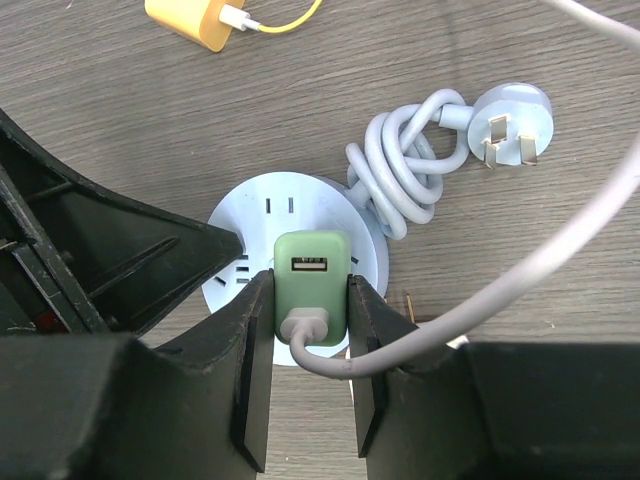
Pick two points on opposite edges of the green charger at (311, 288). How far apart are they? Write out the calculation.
Actual span ≈ 2.5 cm
Opposite edges: (275, 288), (346, 288)
Span in pixels = 346 - 275 = 71 px
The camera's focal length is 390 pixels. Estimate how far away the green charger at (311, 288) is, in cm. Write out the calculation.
Depth = focal length × actual span / span in pixels = 390 × 2.5 / 71 = 13.7 cm
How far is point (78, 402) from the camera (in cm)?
3.6
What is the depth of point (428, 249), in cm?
21.1
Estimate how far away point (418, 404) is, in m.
0.052
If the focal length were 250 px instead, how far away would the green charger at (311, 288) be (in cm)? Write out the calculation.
Depth = focal length × actual span / span in pixels = 250 × 2.5 / 71 = 8.8 cm
